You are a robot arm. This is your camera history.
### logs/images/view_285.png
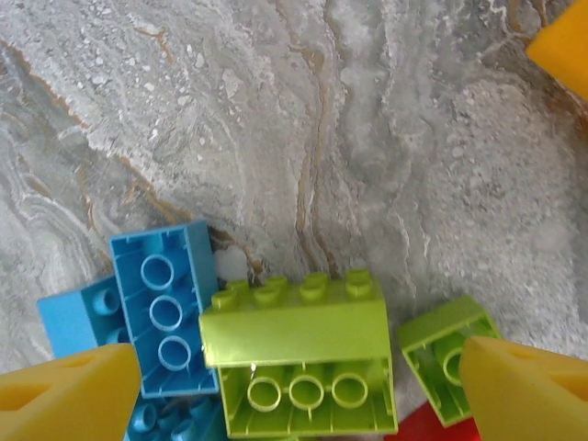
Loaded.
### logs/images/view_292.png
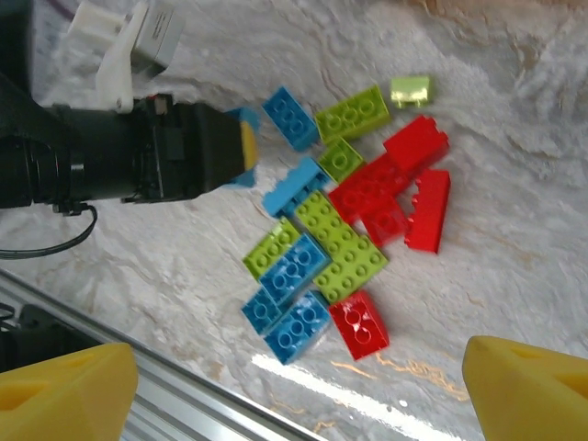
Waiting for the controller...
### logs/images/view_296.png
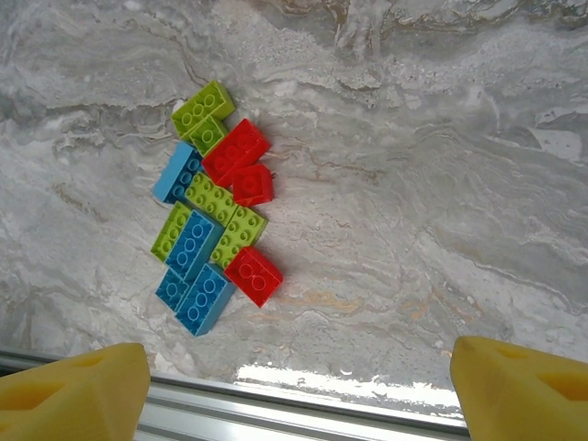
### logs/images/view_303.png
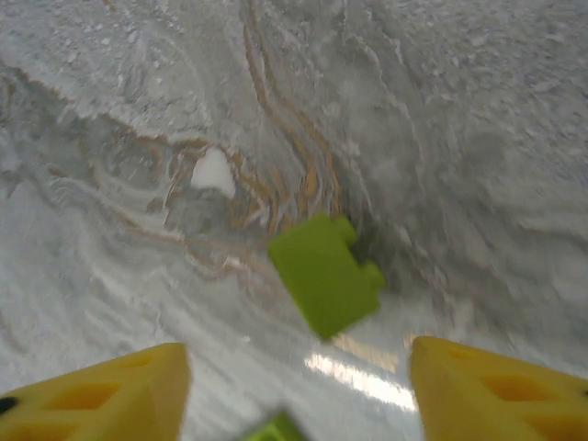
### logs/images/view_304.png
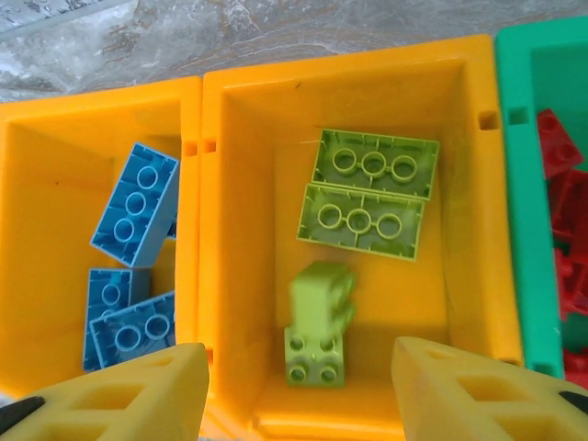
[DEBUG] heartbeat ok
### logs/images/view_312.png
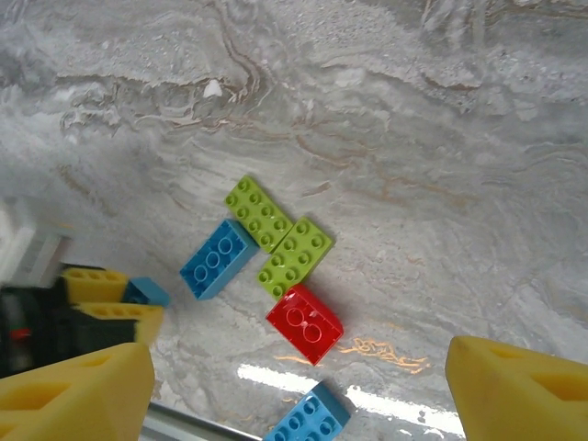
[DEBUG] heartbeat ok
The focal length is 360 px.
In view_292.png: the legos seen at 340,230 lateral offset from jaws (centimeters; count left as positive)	-4
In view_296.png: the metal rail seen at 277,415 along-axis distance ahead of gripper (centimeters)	15
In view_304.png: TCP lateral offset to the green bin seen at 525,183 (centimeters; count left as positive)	-8
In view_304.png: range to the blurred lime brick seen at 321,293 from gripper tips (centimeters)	8
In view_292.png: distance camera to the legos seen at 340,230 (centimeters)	32
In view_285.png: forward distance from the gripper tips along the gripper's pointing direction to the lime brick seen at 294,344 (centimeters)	2
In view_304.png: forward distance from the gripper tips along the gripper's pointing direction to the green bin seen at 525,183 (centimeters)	5
